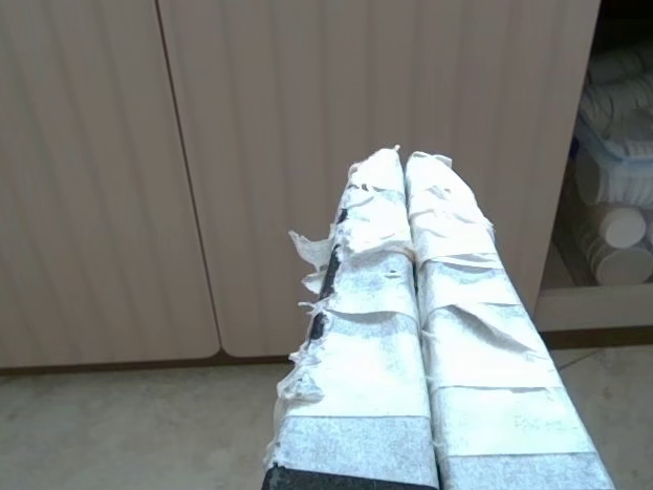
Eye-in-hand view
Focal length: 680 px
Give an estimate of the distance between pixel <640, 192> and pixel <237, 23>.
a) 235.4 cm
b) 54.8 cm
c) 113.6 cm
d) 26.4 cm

b

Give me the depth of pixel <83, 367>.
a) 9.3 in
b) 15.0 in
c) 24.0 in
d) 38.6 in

d

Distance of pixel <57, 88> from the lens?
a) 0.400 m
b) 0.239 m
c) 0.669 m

c

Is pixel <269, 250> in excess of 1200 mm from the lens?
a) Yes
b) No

b

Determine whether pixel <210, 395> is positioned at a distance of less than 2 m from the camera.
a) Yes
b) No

a

